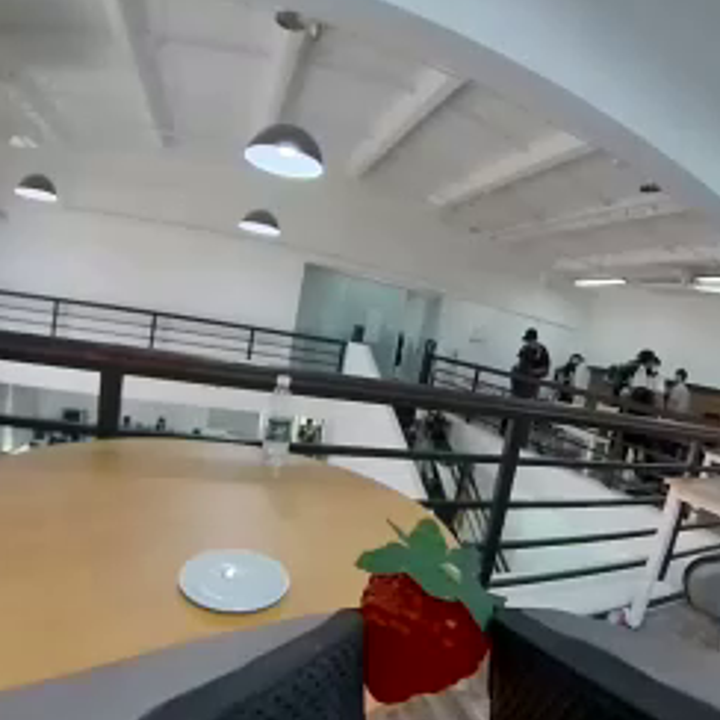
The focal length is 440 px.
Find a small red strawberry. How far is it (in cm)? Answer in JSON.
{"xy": [426, 603], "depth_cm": 9.0}
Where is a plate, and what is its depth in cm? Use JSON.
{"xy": [234, 582], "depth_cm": 58.2}
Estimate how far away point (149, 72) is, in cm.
364.4
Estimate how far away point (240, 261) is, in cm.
618.3
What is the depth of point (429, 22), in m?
1.207
